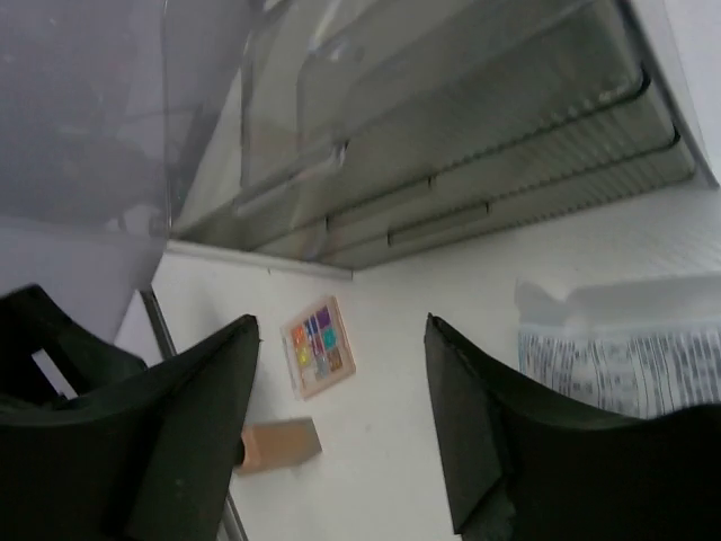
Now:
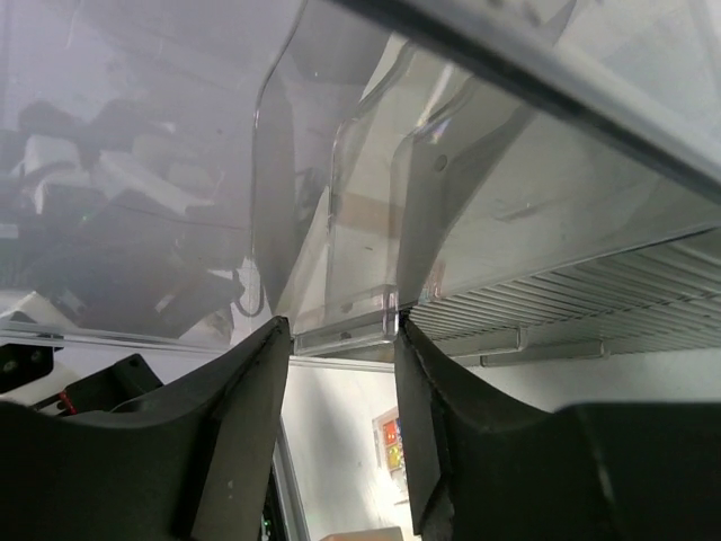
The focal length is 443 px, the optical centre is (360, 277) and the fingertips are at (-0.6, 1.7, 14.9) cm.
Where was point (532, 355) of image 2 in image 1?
[431, 229]
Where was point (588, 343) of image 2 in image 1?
[478, 208]
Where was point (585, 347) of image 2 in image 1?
[476, 213]
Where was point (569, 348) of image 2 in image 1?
[463, 216]
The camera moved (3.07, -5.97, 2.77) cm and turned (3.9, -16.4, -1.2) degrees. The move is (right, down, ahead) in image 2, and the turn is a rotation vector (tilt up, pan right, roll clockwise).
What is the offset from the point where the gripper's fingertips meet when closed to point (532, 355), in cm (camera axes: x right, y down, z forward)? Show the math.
Match in image 1: (431, 229)
Lens distortion: small
With the camera's turn undone = (431, 229) rotated by (-3.9, 16.4, 1.2) degrees = (571, 260)
Parallax in y = 260 - 355 = -95 px
Pixels from centre = 260 - 277 = -17 px
Depth = (focal length * move down - pixels from centre * move ahead) / parallax = (443 * (-5.97) - (-17) * 2.77) / (-95) = (-2644.71 - (-47.09)) / (-95) = -2597.62 / (-95) = 27.3 cm
Right of the camera = (x - centre x) * depth / focal length = (532 - 360) * 27.3 / 443 = 10.6 cm
Down from the camera = (y - centre y) * depth / focal length = (355 - 277) * 27.3 / 443 = 4.8 cm
From the fingertips = (right, down, depth) - fingertips = (10.6, 4.8, 27.3) - (-0.6, 1.7, 14.9) = (11.2, 3.1, 12.4) cm
Between the fingers? no
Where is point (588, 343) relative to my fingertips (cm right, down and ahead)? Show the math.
Match in image 1: (478, 208)
Lens distortion: small
With the camera's turn undone = (478, 208) rotated by (-3.9, 16.4, 1.2) degrees = (629, 236)
Parallax in y = 236 - 343 = -107 px
Pixels from centre = 236 - 277 = -41 px
Depth = (focal length * move down - pixels from centre * move ahead) / parallax = (443 * (-5.97) - (-41) * 2.77) / (-107) = (-2644.71 - (-113.57)) / (-107) = -2531.14 / (-107) = 23.7 cm
Right of the camera: about 12.4 cm
Down from the camera: about 3.5 cm
From the fingertips = (right, down, depth) - fingertips = (12.4, 3.5, 23.7) - (-0.6, 1.7, 14.9) = (13.0, 1.8, 8.8) cm
Between the fingers? no
